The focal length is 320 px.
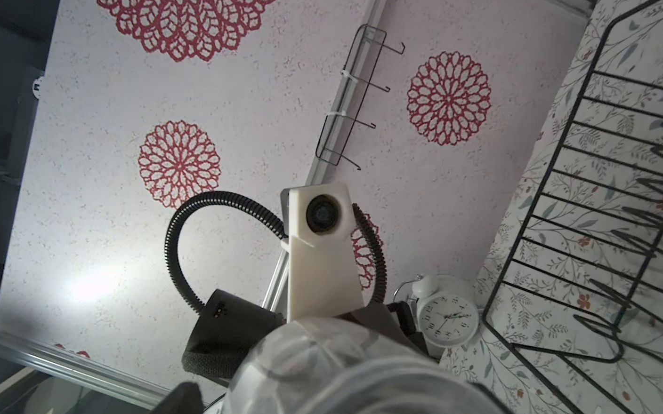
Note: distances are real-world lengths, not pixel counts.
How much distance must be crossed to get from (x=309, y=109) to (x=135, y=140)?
1.185 feet

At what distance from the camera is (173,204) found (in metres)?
0.67

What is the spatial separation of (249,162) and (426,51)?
414mm

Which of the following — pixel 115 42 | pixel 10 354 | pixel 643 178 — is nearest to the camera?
pixel 643 178

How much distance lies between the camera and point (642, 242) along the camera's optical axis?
13.05 inches

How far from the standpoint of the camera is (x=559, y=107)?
22.01 inches

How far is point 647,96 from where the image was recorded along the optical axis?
1.315ft

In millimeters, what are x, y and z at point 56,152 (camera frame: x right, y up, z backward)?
(-568, 103, -655)

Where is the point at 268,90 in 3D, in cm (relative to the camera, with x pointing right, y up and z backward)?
(-12.7, 21.7, -64.7)

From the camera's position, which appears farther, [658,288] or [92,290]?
[92,290]

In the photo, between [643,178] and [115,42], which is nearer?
[643,178]

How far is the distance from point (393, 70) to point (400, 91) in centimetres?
4.0

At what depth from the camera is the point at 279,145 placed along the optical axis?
2.157 feet

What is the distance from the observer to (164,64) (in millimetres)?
641

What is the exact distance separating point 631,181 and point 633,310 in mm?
145

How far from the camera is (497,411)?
0.07 metres

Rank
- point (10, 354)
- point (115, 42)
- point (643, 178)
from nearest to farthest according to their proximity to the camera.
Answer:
point (643, 178) → point (115, 42) → point (10, 354)

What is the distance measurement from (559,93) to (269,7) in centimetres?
55.9

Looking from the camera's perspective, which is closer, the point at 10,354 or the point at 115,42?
the point at 115,42

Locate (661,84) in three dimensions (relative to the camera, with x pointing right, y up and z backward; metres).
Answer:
(0.398, 0.136, -0.388)

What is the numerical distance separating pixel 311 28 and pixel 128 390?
0.82 m

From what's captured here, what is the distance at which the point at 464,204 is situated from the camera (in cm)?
67.7

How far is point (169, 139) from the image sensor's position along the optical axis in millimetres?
656
